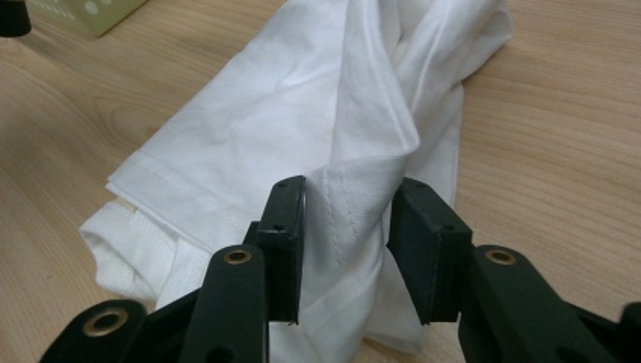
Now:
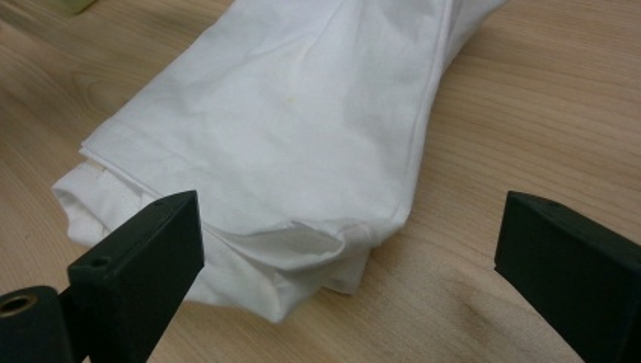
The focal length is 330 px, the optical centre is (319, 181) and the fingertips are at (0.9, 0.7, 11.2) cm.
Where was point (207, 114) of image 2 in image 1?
[239, 144]
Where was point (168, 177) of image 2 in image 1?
[202, 218]
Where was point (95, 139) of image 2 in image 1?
[122, 174]
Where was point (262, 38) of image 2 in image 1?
[294, 66]
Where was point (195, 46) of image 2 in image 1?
[224, 72]
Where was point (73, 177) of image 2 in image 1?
[102, 218]
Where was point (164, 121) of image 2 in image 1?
[193, 153]
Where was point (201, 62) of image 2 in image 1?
[231, 89]
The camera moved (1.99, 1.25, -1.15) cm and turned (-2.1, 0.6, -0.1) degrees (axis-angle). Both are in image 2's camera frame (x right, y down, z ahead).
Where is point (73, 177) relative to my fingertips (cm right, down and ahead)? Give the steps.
Match in image 1: (102, 218)
Lens distortion: small
Without the rotation = (102, 218) rotated by (2.1, -0.6, 0.1) degrees = (98, 206)
Disparity in y = 206 - 177 = 29 px
Pixels from centre = 206 - 181 = 25 px
Depth = (focal length × move down - pixels from centre × move ahead) / disparity = (330 × 1.25 - 25 × (-1.15)) / 29 = (412.5 - (-28.75)) / 29 = 441.25 / 29 = 15.2 cm
Right of the camera ≈ -11.5 cm
Down from the camera ≈ -0.2 cm
From the fingertips = (right, down, depth) - fingertips = (-11.5, -0.2, 15.2) - (0.9, 0.7, 11.2) = (-12.4, -0.9, 4.0) cm
If I closed now, would that point be between the fingertips? no
